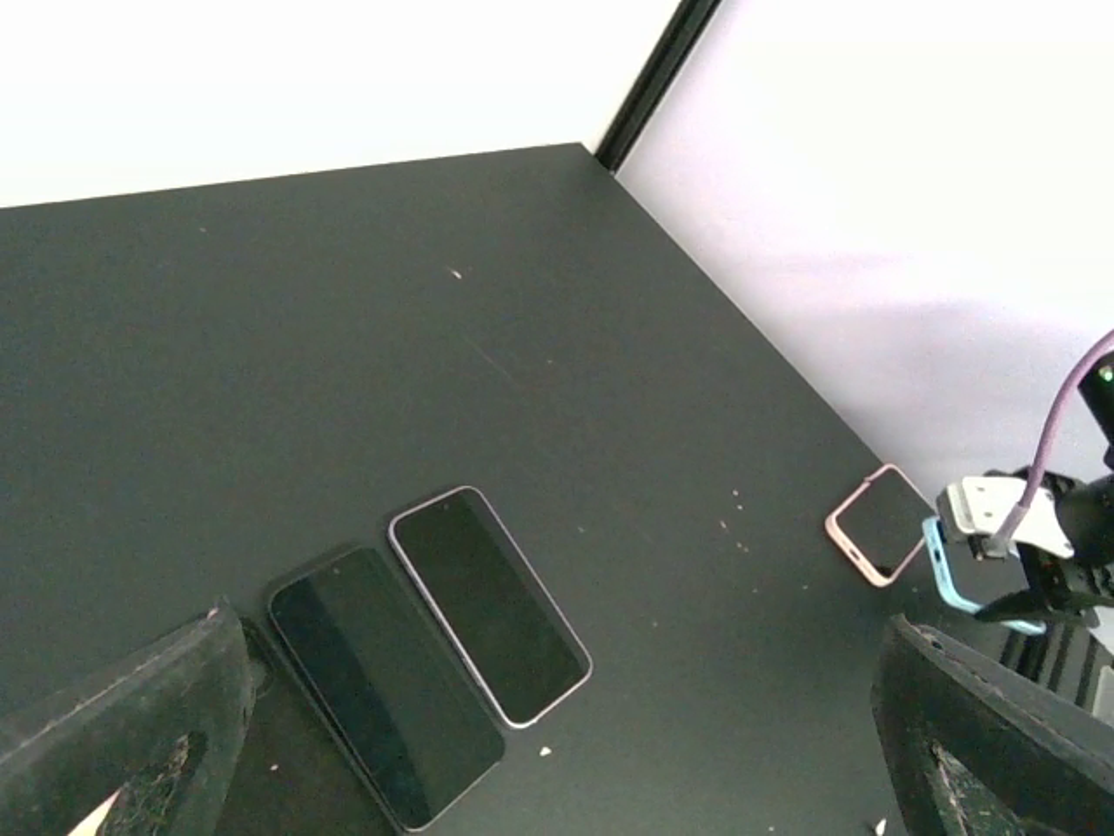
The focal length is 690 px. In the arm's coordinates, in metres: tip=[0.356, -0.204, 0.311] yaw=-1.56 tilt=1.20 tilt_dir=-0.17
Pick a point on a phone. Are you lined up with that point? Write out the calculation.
Phone: at (516, 643)
Spot straight below the gripper: below the picture
Offset right in the picture ≈ 0.102 m
Offset up in the picture ≈ 0.134 m
Picture right, in the arm's axes = (cos(yaw), sin(yaw)) = (cos(-1.56), sin(-1.56)) = (0.011, -1.000)
Picture up, in the arm's axes = (-sin(yaw), cos(yaw)) = (1.000, 0.011)
Move = offset right * picture right + offset up * picture up = 0.102 * (0.011, -1.000) + 0.134 * (1.000, 0.011) = (0.135, -0.101) m
Goal = tip + move = (0.356, -0.204) + (0.135, -0.101) = (0.491, -0.305) m
Length of the move = sqrt(0.135^2 + (-0.101)^2) = 0.169 m
Lined up (within 0.02 m)? 0.169 >= 0.02, so no
